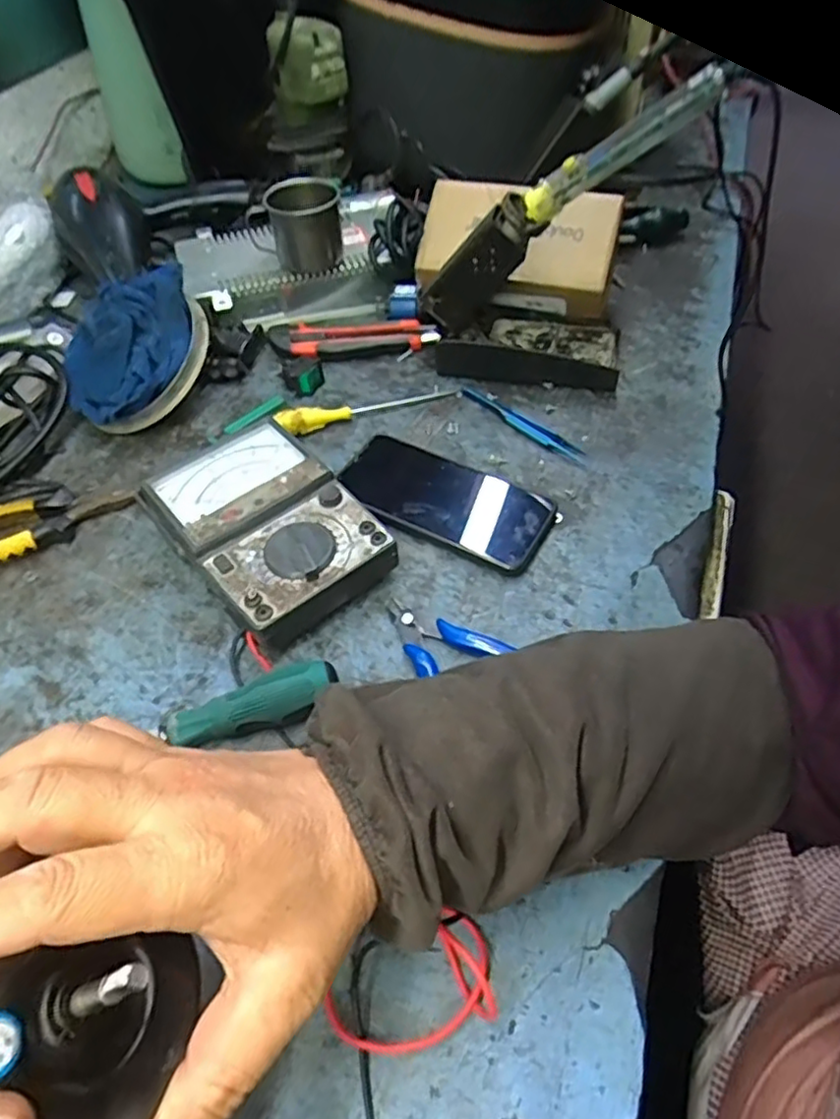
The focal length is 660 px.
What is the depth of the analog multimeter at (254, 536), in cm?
46.8
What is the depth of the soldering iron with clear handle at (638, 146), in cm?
47.9
